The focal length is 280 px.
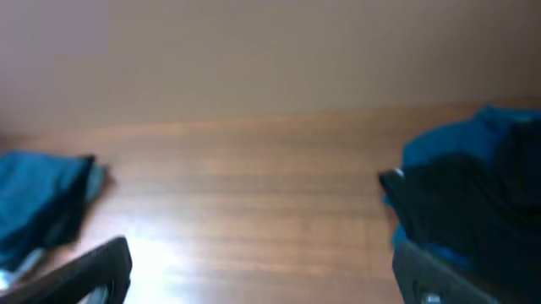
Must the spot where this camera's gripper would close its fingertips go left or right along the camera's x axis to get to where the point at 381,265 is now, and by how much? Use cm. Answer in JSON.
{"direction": "right", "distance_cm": 18.2}

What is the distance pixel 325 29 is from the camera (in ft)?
1.681

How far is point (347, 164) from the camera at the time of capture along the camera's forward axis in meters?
0.569

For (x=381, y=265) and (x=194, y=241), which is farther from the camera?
(x=194, y=241)

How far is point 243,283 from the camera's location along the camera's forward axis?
18.01 inches

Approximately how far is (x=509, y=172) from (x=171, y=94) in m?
0.711

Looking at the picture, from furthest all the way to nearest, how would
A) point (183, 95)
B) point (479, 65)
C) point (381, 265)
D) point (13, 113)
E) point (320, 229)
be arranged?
point (13, 113) → point (183, 95) → point (479, 65) → point (320, 229) → point (381, 265)

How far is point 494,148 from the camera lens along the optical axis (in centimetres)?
51.7

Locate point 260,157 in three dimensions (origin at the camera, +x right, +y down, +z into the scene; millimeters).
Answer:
(-16, 15, 622)

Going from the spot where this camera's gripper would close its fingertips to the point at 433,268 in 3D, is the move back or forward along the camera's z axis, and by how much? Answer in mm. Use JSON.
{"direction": "back", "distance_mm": 21}

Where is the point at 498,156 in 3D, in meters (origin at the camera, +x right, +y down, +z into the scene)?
(0.424, 0.010, 0.500)

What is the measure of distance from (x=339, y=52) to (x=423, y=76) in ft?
0.633

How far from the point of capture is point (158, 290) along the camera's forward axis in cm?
47.6

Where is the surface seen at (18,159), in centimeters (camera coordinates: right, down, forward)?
(-59.0, 1.9, 64.1)

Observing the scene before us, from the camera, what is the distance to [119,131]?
2.549ft

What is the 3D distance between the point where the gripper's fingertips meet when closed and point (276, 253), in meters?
0.411

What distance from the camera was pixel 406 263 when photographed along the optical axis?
88mm

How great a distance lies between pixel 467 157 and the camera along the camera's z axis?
1.648 ft

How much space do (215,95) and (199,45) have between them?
13.6 cm

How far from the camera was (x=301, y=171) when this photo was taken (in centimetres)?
57.7

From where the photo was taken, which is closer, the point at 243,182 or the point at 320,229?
the point at 320,229

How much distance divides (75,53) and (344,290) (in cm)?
71.7

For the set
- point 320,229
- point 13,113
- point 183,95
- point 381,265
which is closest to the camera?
point 381,265

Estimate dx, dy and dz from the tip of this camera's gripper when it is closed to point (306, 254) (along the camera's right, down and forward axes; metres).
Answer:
(0.066, 0.143, 0.374)

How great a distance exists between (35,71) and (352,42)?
72.7 centimetres

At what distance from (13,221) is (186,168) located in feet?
1.099

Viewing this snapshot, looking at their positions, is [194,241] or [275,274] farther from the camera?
[194,241]
